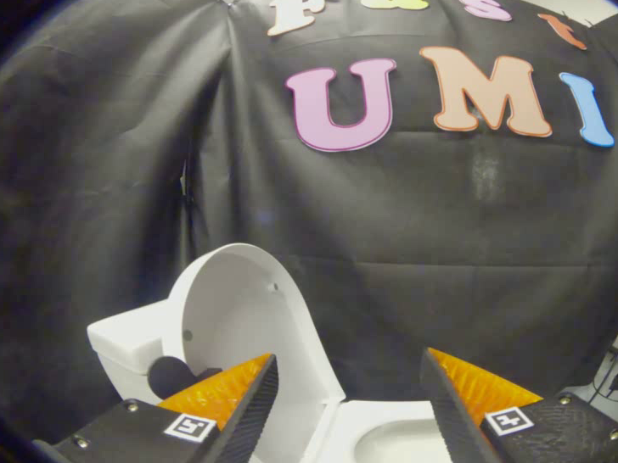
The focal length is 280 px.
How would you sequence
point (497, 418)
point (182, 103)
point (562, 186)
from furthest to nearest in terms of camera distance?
point (182, 103), point (562, 186), point (497, 418)

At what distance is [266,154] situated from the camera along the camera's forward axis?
2.523ft

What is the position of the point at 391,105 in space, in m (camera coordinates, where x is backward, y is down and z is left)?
(-0.649, -0.391, -0.205)

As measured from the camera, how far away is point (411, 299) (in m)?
0.656

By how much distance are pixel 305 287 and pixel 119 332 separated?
0.573 meters

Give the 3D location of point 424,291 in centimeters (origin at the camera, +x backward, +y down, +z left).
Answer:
(-64.4, 17.2, -29.0)

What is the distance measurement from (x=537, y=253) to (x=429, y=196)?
345 mm

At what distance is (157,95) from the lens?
61.5 centimetres

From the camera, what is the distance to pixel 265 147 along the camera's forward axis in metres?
0.769

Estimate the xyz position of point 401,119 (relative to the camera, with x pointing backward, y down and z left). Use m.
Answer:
(-0.647, -0.344, -0.228)

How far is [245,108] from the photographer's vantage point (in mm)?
765

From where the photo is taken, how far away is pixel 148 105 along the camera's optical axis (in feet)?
1.981

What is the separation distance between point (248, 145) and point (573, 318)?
1.114 m

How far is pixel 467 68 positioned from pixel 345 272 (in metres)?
0.753

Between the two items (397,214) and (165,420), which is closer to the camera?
(165,420)

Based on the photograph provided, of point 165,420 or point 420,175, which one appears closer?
point 165,420

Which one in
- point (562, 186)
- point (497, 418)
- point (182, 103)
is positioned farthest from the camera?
point (182, 103)

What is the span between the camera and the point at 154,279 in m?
0.623

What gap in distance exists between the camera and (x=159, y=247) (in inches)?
25.42

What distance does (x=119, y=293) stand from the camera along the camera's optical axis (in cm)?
55.2

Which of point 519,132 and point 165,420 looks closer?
point 165,420

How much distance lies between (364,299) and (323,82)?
718 mm

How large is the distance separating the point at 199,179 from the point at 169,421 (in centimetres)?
76.3
